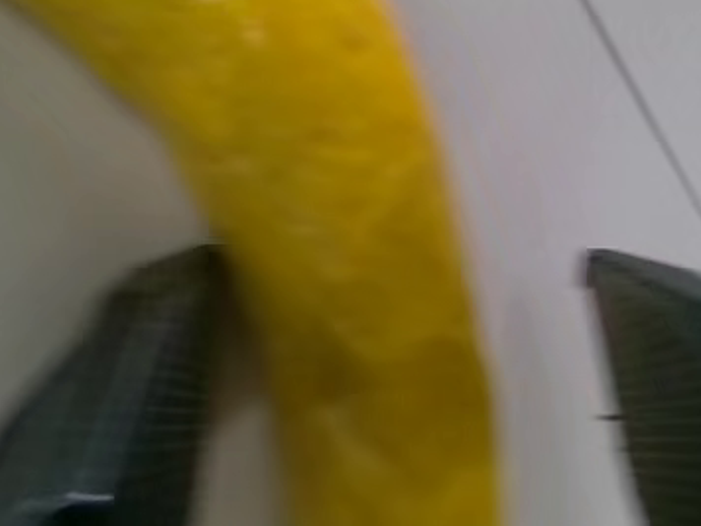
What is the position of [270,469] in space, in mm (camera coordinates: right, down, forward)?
(-10, 25, 93)

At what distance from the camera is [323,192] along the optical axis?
3.21 inches

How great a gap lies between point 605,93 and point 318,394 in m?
0.11

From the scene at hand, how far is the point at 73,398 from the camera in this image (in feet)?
0.22

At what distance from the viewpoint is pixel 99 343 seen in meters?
0.07

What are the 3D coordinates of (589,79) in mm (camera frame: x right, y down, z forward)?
(50, -38, 162)

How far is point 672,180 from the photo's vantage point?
0.17m

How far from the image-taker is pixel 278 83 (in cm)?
8.1

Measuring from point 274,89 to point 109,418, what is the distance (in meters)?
0.04

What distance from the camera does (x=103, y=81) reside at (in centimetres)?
8.6

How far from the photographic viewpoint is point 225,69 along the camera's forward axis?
0.264ft

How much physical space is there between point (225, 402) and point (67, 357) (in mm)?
24

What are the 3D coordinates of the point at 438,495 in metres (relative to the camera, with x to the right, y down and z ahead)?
(0.009, 0.025, 0.084)

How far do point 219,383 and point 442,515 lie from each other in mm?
29

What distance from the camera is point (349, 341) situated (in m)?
0.08

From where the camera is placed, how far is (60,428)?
6.4 centimetres
